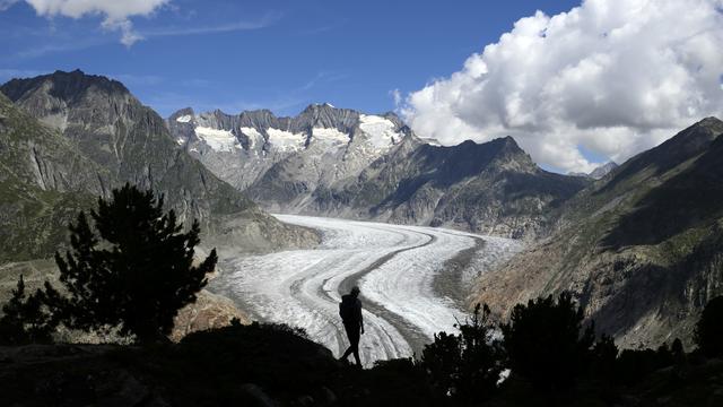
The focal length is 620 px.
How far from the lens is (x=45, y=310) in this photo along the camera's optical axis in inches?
2463

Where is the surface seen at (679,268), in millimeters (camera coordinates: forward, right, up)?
(75312, 38365, -7837)

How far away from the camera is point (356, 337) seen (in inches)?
814

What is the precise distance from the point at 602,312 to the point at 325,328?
3533 cm

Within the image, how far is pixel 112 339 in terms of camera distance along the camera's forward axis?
57562mm

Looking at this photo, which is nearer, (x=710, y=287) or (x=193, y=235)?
(x=193, y=235)

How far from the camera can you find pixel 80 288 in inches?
1067

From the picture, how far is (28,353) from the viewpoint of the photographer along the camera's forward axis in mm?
14898

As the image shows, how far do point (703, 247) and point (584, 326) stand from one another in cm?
1674

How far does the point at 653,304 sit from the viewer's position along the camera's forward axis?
7288 cm

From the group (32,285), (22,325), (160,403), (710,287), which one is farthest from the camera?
(32,285)

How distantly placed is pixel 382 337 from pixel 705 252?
38918mm

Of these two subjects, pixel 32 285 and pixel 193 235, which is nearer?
pixel 193 235

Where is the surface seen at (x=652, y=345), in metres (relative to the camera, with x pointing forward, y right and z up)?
(63.97, 29.81, -14.53)

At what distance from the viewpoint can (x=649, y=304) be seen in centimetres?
7388

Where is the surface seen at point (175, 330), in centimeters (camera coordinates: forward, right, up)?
(6669, -1985, -1358)

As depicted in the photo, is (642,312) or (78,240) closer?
(78,240)

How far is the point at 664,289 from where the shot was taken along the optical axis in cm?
7325

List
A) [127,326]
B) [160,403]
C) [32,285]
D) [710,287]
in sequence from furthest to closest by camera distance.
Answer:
[32,285] → [710,287] → [127,326] → [160,403]

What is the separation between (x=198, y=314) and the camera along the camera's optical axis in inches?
2785

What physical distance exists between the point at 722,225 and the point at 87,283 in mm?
74232

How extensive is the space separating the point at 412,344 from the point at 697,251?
119 ft

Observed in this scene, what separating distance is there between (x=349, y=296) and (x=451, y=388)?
606 cm
